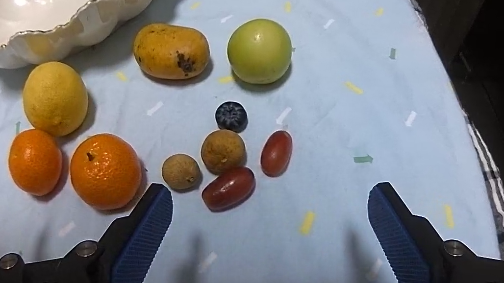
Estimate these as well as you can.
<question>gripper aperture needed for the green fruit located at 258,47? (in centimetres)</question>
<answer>4.5 cm</answer>
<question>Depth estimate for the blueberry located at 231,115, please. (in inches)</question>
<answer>7.9 in</answer>
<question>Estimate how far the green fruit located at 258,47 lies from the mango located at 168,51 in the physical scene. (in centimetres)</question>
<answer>6.6 cm</answer>
